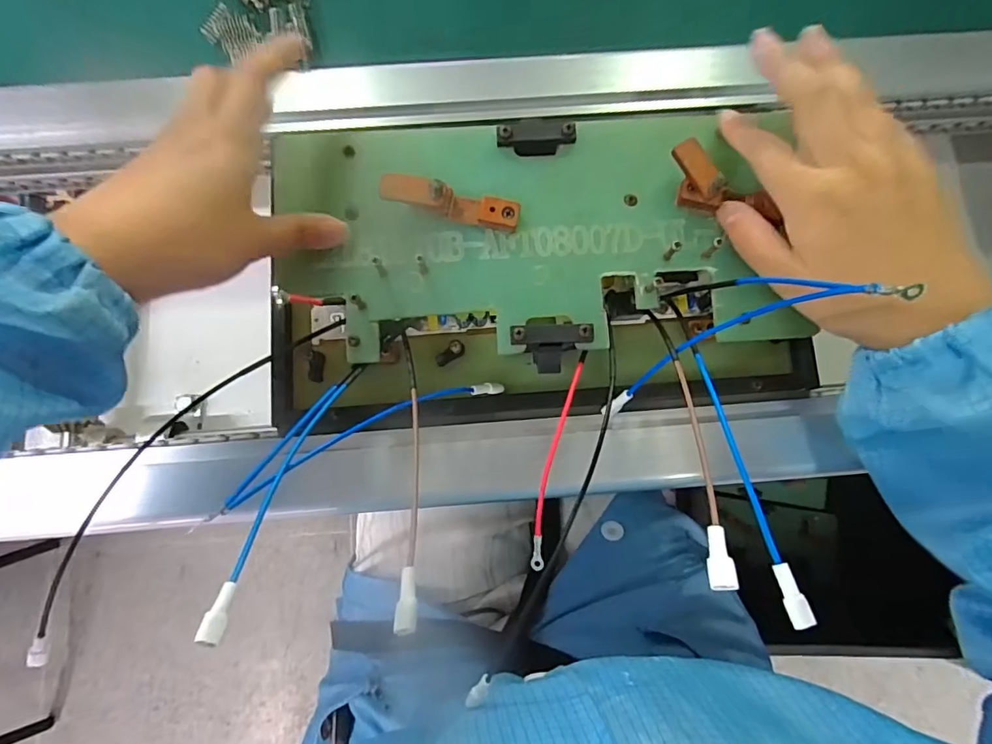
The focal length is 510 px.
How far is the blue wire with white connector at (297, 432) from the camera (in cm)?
23.1
